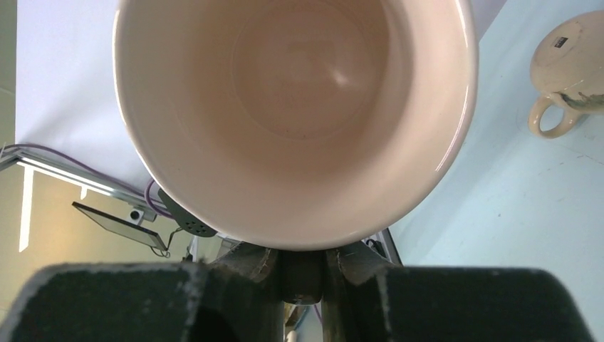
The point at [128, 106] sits 0.086 m from the camera.
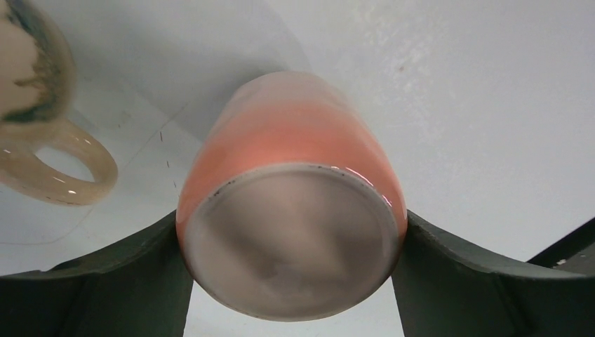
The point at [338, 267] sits 0.105 m from the camera.
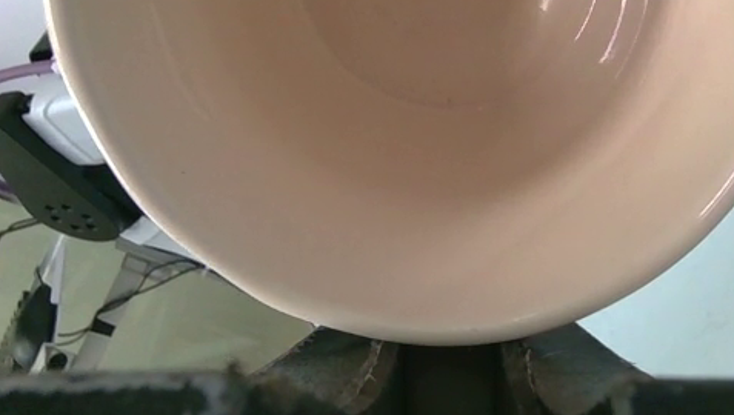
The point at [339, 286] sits 0.094 m from the camera.
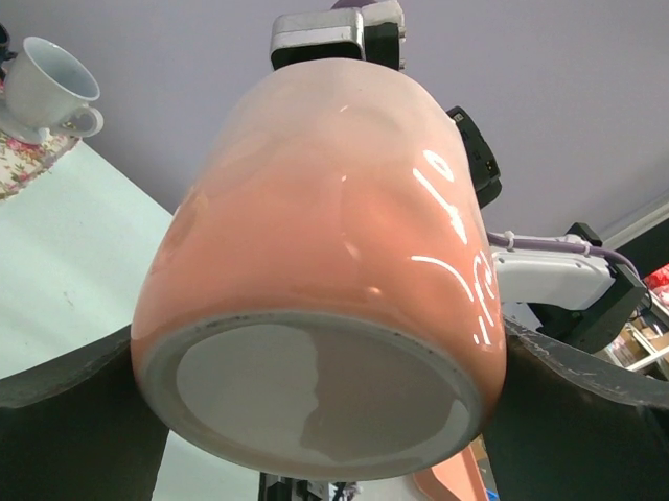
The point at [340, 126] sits 0.106 m from the camera.
